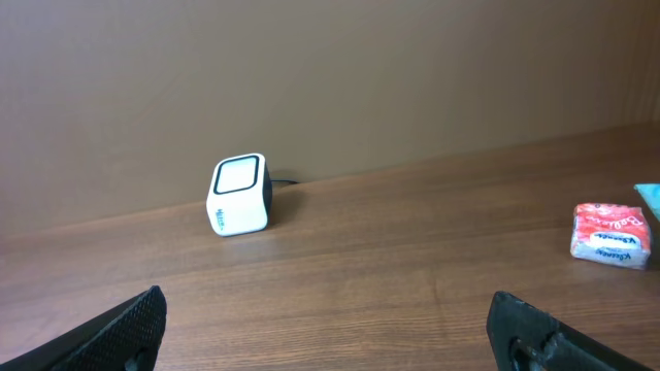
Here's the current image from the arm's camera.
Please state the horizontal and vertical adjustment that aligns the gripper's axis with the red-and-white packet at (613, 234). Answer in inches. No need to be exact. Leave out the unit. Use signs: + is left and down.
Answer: -11, 4
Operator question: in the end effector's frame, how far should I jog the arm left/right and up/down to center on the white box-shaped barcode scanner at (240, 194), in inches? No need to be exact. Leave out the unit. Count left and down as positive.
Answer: 5, 6
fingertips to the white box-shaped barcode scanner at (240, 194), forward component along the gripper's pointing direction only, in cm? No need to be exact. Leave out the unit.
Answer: 38
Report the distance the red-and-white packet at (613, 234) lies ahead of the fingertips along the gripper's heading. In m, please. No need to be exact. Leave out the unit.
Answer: 0.21
